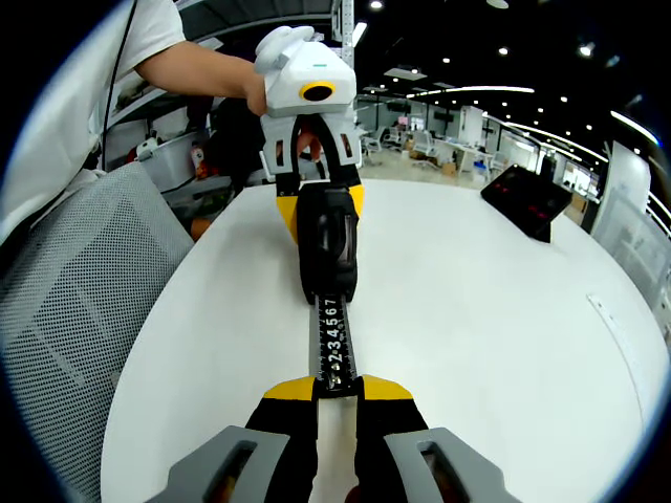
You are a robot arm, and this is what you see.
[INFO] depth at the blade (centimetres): 13.0
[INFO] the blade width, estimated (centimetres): 2.1
